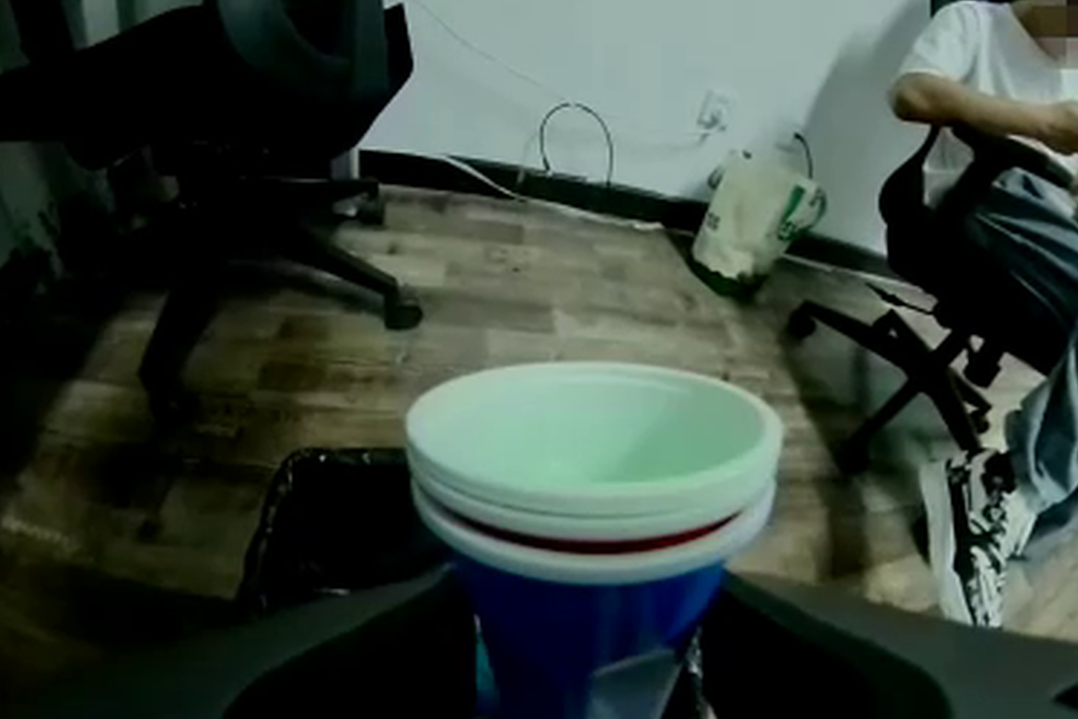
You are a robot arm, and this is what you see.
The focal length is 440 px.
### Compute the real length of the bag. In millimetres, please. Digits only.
345

